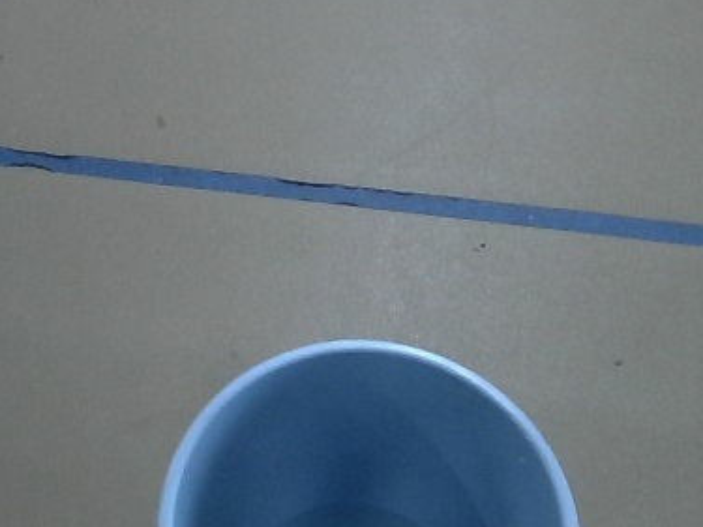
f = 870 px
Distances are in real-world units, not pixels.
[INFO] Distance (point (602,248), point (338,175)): 4.1 in
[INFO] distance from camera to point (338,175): 13.8 in
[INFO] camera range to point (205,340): 12.0 in
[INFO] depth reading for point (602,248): 13.1 in
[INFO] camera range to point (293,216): 13.3 in
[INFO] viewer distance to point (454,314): 12.3 in
